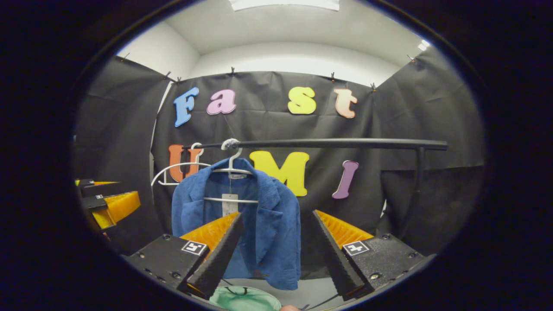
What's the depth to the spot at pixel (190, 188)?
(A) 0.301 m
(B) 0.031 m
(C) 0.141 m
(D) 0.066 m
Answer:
A
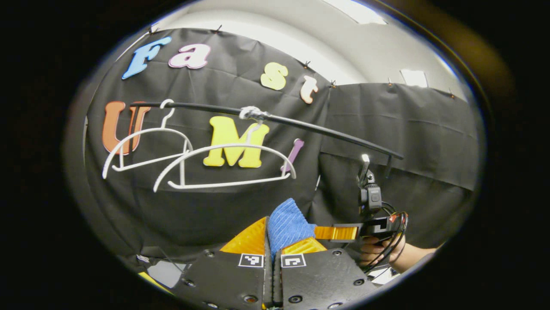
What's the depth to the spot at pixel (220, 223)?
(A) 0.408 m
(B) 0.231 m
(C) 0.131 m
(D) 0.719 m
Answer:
D
